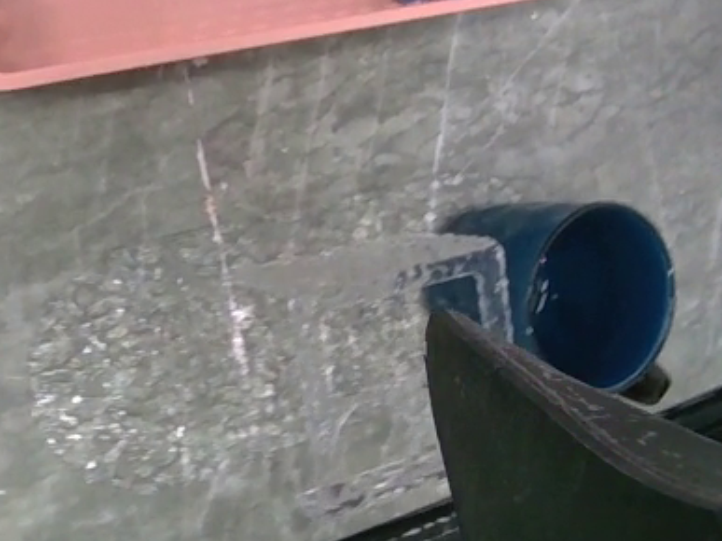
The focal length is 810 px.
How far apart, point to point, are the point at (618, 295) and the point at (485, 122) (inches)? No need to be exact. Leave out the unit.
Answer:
5
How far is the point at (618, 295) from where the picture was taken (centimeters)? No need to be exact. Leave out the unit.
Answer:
43
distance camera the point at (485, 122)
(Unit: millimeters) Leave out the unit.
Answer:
459
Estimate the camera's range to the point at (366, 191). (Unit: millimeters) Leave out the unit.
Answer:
425
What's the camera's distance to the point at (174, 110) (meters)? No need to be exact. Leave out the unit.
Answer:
0.37
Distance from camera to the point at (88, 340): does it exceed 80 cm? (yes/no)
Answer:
no
